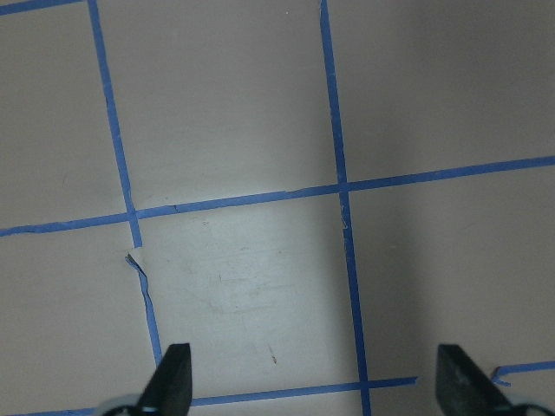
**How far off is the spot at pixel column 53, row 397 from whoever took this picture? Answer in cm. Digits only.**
50.3

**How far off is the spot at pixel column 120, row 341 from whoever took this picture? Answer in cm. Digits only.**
48.8

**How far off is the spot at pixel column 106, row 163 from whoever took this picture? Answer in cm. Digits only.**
45.6

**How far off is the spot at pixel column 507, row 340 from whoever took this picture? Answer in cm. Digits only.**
46.8

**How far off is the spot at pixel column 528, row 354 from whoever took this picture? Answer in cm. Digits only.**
46.9

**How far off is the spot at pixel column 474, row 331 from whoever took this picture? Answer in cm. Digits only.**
46.8

